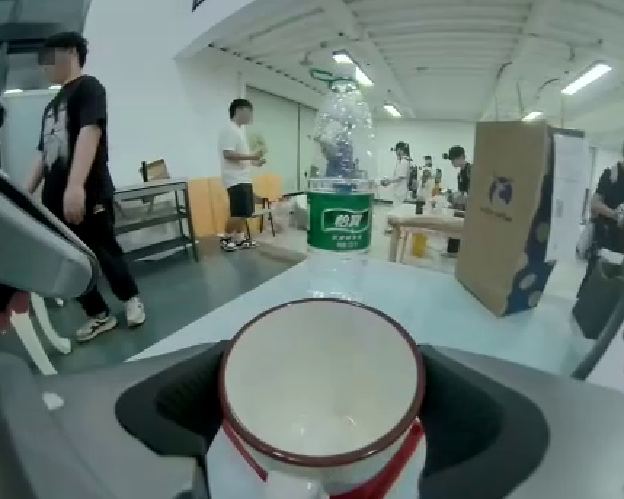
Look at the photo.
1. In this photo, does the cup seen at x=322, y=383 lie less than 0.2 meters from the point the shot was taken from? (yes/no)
Yes.
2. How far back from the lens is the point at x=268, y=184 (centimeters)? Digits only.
369.9
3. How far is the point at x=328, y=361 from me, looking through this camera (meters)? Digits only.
0.076
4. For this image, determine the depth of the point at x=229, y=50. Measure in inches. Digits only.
96.5
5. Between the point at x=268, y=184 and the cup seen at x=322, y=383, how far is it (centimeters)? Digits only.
389.2
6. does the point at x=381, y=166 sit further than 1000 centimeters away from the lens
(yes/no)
No.
